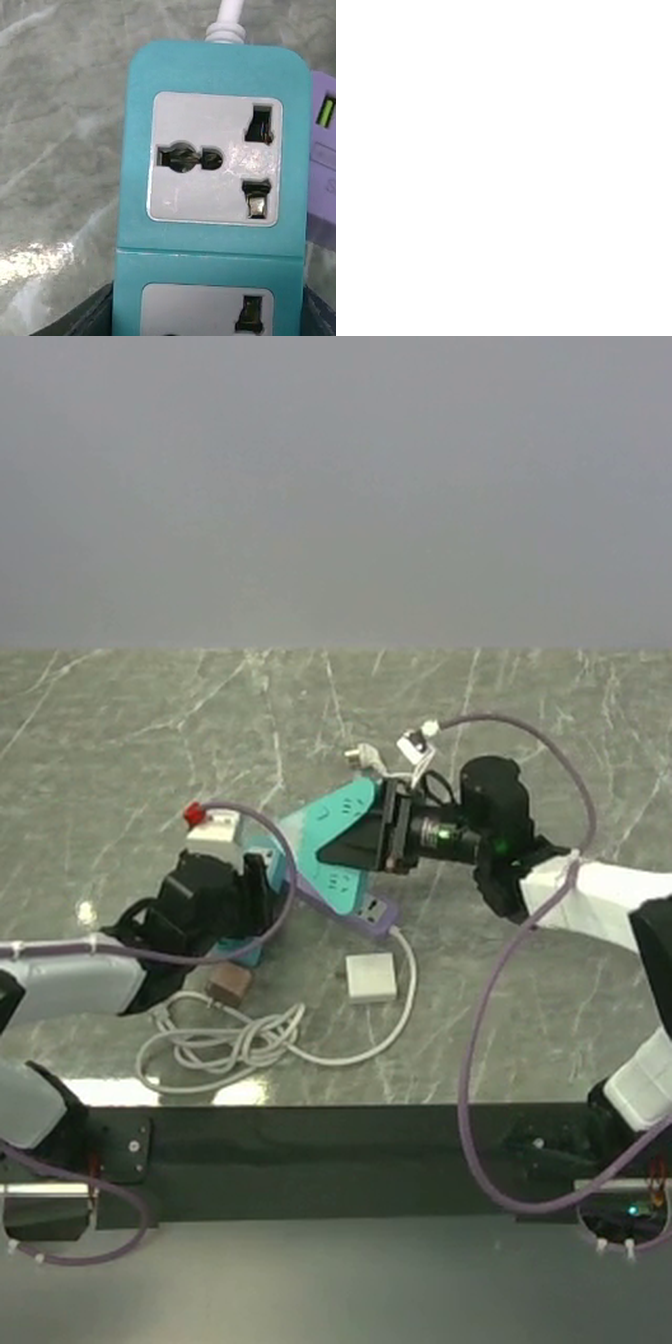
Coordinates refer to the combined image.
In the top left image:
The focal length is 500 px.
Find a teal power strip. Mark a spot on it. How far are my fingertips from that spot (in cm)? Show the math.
Where the fingertips would meet: at (210, 296), depth ≈ 14.9 cm
Teal power strip: at (213, 183), depth ≈ 12.8 cm
Ahead = object depth - fingertip depth = 12.8 - 14.9 = -2.1 cm
Right of the fingertips ≈ 0.2 cm
Down from the fingertips ≈ -3.1 cm
Distance = sqrt(ahead^2 + right^2 + down^2) = sqrt((-2.1)^2 + 0.2^2 + (-3.1)^2) = 3.7 cm
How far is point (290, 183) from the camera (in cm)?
12.9
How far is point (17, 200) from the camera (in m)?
0.171
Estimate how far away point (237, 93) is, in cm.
12.9
